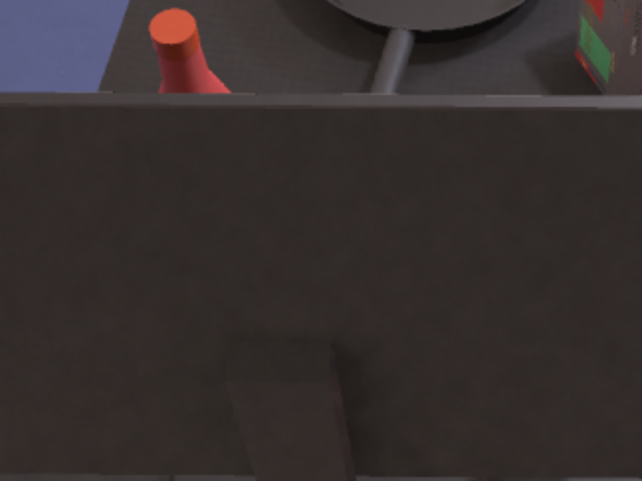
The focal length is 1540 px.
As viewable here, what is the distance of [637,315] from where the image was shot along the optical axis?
0.793 meters

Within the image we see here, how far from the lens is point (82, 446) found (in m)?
0.968

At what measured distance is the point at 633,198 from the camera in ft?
2.308

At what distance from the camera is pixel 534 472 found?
3.163 ft

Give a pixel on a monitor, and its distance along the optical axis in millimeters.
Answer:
(294, 284), 788 millimeters

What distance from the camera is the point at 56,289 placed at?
0.808 meters
